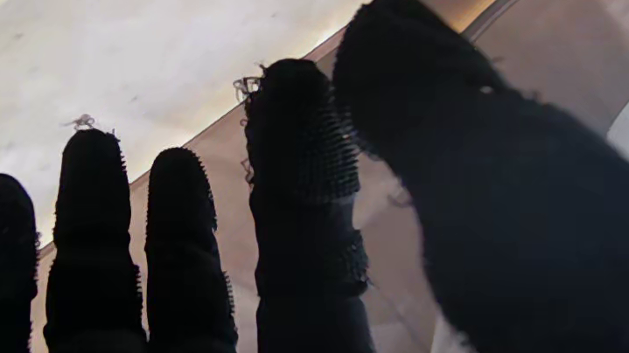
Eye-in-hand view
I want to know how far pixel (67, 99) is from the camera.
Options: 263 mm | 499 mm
499 mm
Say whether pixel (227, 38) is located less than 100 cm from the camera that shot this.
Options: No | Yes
Yes
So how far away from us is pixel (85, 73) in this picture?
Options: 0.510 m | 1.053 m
0.510 m
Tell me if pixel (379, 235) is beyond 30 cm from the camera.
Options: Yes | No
Yes
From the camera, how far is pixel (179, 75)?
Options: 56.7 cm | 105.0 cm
56.7 cm
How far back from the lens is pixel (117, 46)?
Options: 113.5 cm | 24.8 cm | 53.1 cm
53.1 cm
